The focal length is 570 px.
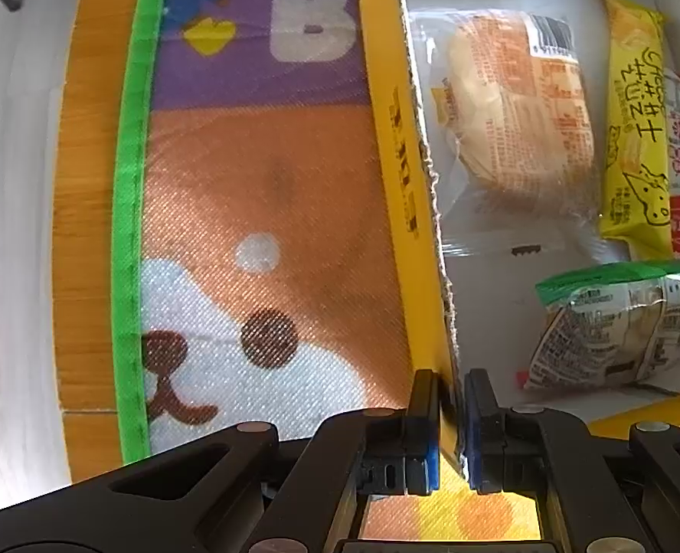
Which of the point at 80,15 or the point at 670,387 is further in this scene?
the point at 80,15

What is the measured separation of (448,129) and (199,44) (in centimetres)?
11.0

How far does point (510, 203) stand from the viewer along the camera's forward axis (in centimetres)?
18.9

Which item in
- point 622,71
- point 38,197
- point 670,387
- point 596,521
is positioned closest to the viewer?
point 596,521

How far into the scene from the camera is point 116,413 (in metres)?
0.207

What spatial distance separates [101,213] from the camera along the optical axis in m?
0.213

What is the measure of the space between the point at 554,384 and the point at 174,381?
136 mm

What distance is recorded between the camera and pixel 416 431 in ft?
0.346

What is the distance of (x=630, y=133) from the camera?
0.192 meters

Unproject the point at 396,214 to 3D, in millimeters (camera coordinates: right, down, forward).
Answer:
(18, -20, 182)

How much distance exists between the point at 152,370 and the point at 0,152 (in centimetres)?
68.9

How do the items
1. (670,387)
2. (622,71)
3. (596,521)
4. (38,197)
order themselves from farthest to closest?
1. (38,197)
2. (622,71)
3. (670,387)
4. (596,521)

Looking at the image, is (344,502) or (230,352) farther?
(230,352)

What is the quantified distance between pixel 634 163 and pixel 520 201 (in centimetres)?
4.9

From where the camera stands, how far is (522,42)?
0.592 ft

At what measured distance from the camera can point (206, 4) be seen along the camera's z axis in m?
0.218

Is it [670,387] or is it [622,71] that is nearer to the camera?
[670,387]

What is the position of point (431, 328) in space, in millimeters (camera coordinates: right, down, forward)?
(24, 14, 147)

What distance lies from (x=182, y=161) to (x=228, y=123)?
0.023m

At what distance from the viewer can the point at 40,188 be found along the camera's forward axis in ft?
2.305

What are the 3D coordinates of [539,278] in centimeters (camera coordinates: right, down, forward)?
(7.1, 0.1, 19.6)

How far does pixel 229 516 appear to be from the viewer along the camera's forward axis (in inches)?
3.00

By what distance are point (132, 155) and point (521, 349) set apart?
16.3 cm
